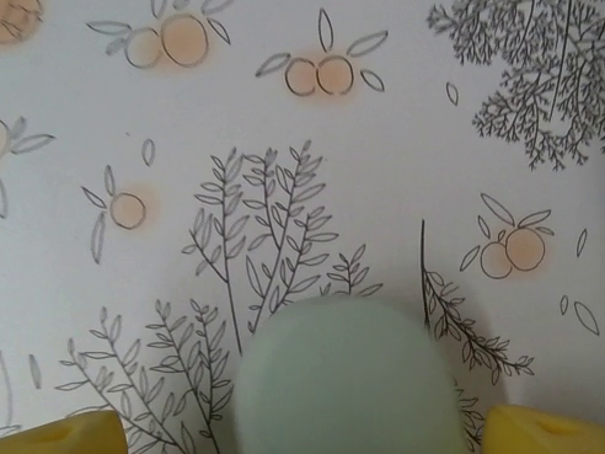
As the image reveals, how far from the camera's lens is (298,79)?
0.384ft

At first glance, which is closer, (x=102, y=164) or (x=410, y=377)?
(x=410, y=377)

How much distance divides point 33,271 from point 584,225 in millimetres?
132

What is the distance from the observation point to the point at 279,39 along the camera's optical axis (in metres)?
0.118

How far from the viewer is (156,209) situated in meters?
0.113

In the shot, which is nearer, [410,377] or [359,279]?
[410,377]

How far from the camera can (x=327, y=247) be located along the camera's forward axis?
0.113 m

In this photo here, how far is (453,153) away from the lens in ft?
0.382

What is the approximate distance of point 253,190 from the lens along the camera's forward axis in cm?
11.4

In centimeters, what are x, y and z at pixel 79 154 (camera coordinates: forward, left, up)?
(11.3, 5.3, 1.7)

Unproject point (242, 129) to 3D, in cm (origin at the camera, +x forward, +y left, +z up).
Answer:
(11.5, 1.4, 2.3)

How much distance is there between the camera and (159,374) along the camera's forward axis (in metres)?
0.109

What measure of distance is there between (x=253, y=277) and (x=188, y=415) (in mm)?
35

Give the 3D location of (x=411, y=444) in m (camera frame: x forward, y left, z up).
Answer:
(0.088, -0.020, -0.041)

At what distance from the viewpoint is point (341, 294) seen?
0.111 metres

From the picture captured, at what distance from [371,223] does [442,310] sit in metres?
0.026

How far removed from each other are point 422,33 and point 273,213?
5.7 centimetres

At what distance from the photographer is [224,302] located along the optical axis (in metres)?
0.111

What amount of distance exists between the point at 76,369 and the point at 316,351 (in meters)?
0.058

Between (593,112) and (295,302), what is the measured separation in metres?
0.086
